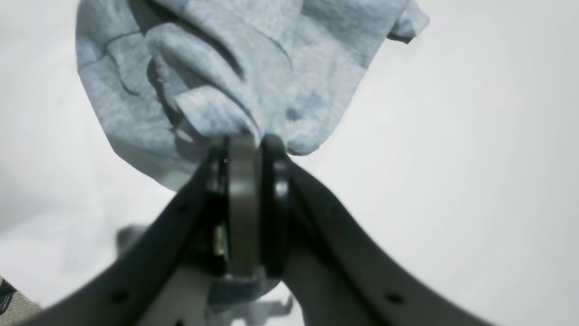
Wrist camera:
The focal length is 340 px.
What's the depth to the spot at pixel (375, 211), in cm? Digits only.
33.2
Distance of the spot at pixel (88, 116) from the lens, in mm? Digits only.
228
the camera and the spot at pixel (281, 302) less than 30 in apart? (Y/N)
Y
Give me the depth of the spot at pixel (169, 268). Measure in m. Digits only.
0.063
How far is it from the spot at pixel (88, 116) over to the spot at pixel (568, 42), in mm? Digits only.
519
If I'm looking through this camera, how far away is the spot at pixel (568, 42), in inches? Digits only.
17.1
